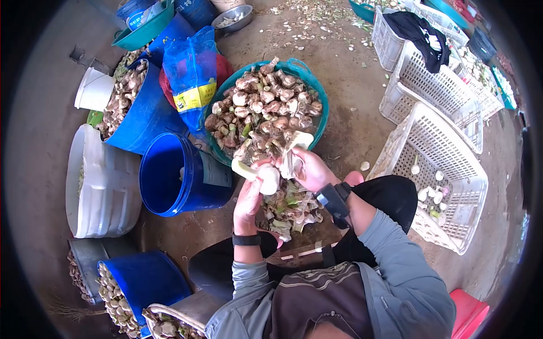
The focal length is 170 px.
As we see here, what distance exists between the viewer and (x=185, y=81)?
0.683 metres

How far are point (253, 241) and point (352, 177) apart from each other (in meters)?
0.506

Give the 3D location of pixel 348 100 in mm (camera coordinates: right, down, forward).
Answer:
(416, -367, 780)

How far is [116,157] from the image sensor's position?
75.7 centimetres

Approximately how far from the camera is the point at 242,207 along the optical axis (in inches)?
14.59

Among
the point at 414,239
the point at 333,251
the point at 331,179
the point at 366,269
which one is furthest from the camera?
the point at 414,239

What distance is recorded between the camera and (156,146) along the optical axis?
0.619m

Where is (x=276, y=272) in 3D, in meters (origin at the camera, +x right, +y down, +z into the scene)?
(0.029, 0.364, 0.552)

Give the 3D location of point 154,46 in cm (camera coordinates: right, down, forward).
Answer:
(-71.6, -78.4, 68.8)

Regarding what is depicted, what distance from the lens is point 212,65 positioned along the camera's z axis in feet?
2.329

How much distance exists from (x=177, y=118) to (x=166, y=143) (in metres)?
0.288

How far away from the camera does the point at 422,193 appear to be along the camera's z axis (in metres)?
0.575

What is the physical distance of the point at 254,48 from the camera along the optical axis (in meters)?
0.986

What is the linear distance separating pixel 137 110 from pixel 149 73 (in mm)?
197

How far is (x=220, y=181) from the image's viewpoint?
2.284ft

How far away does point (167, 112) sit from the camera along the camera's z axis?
76.7 centimetres

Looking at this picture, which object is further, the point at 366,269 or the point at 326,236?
the point at 326,236

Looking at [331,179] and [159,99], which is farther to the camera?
[159,99]

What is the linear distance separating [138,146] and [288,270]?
37.50 inches

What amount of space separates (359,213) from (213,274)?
39.2 cm

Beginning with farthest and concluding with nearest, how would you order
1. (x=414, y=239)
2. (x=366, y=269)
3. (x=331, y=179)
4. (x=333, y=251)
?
(x=414, y=239) → (x=333, y=251) → (x=331, y=179) → (x=366, y=269)

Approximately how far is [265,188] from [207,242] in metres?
0.696

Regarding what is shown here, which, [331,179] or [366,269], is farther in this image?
[331,179]
